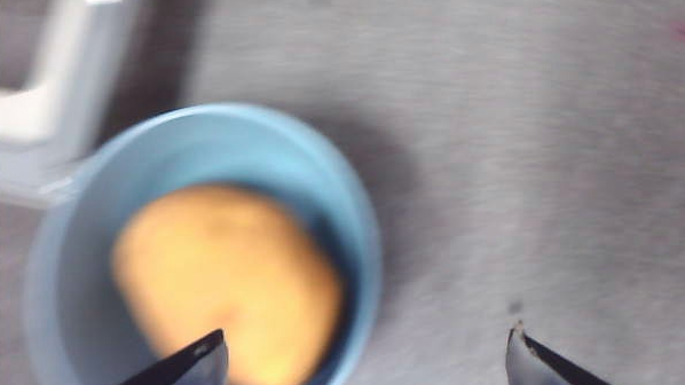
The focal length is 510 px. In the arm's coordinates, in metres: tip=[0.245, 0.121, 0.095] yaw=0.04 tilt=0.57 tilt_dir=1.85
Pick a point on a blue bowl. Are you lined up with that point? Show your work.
Blue bowl: pixel (87, 345)
Where the gripper would land: (396, 341)
Offset right in the picture ≈ -0.113 m
Offset up in the picture ≈ -0.002 m
Picture right, in the arm's axes = (cos(yaw), sin(yaw)) = (cos(0.04), sin(0.04)) = (0.999, 0.040)
Picture up, in the arm's axes = (-sin(yaw), cos(yaw)) = (-0.040, 0.999)
Move = offset right * picture right + offset up * picture up = -0.113 * (0.999, 0.040) + (-0.002) * (-0.040, 0.999) = (-0.113, -0.007) m
New position = tip + move = (0.245, 0.121) + (-0.113, -0.007) = (0.132, 0.114) m
Length of the move = sqrt((-0.113)^2 + (-0.007)^2) = 0.113 m
Lined up (within 0.02 m)? 0.113 >= 0.02, so no
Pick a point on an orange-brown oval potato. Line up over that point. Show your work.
Orange-brown oval potato: pixel (212, 257)
Where the gripper would land: (396, 341)
Offset right in the picture ≈ -0.060 m
Offset up in the picture ≈ 0.028 m
Picture right, in the arm's axes = (cos(yaw), sin(yaw)) = (cos(0.04), sin(0.04)) = (0.999, 0.040)
Picture up, in the arm's axes = (-sin(yaw), cos(yaw)) = (-0.040, 0.999)
Move = offset right * picture right + offset up * picture up = -0.060 * (0.999, 0.040) + 0.028 * (-0.040, 0.999) = (-0.061, 0.026) m
New position = tip + move = (0.245, 0.121) + (-0.061, 0.026) = (0.184, 0.147) m
Length of the move = sqrt((-0.061)^2 + 0.026^2) = 0.066 m
Lined up before moving (within 0.02 m)? 0.066 >= 0.02, so no
